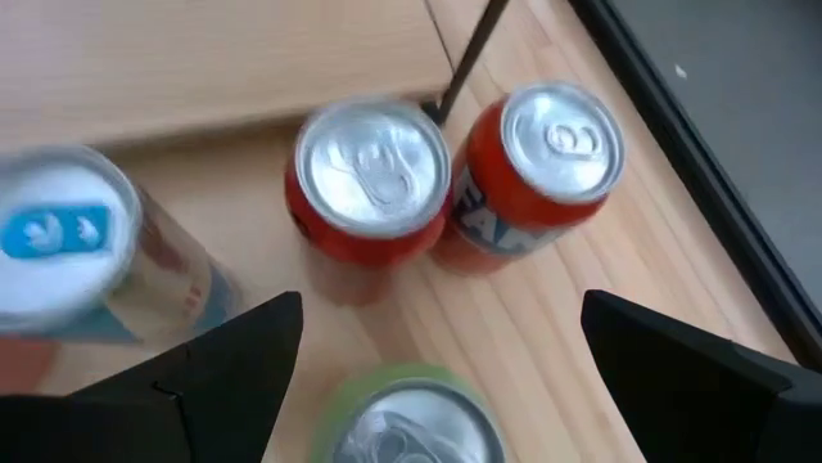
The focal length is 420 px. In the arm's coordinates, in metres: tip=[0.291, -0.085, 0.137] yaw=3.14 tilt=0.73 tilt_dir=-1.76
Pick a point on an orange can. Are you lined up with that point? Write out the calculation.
Orange can: at (369, 166)
Where the gripper would land if lowered vertically: (386, 351)
Error right in the image ~ -0.021 m
Error up in the image ~ 0.048 m
Image right, in the arm's axes = (cos(yaw), sin(yaw)) = (cos(3.14), sin(3.14)) = (-1.000, 0.002)
Image up, in the arm's axes = (-sin(yaw), cos(yaw)) = (-0.002, -1.000)
Move = error right * image right + error up * image up = -0.021 * (-1.000, 0.002) + 0.048 * (-0.002, -1.000) = (0.021, -0.048) m
New position = tip + move = (0.291, -0.085) + (0.021, -0.048) = (0.312, -0.133) m
Length of the move = sqrt(0.021**2 + (-0.048)**2) = 0.052 m
Lined up (within 0.02 m)? 0.052 >= 0.02, so no
